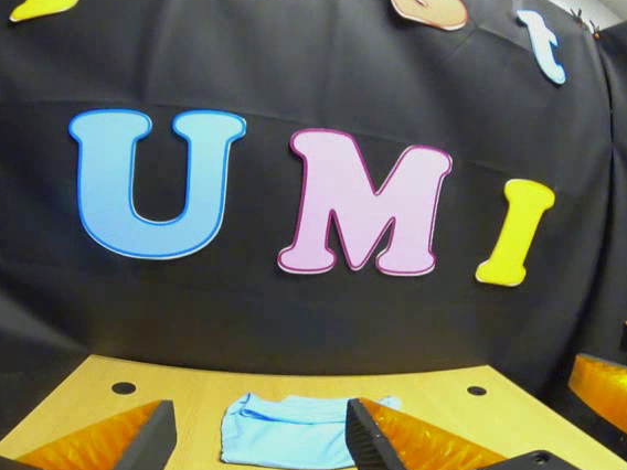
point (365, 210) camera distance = 679 mm
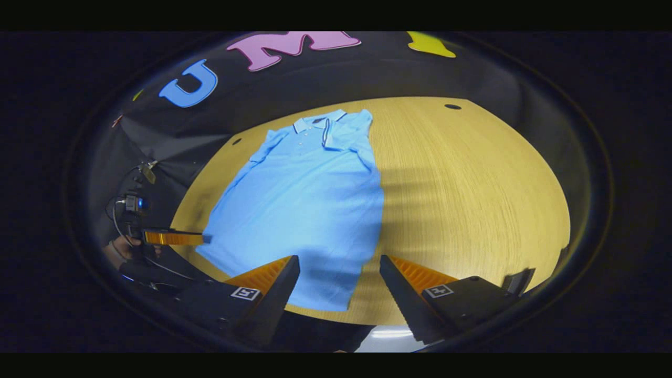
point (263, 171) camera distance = 391 mm
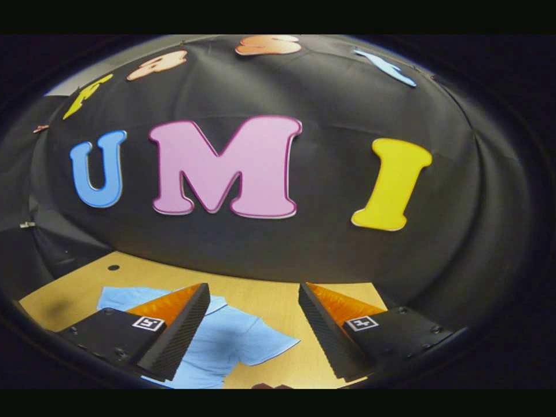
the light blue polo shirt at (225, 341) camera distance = 278 mm
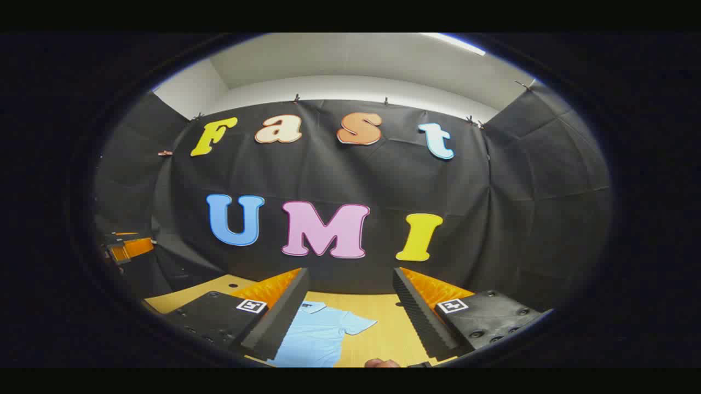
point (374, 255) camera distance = 725 mm
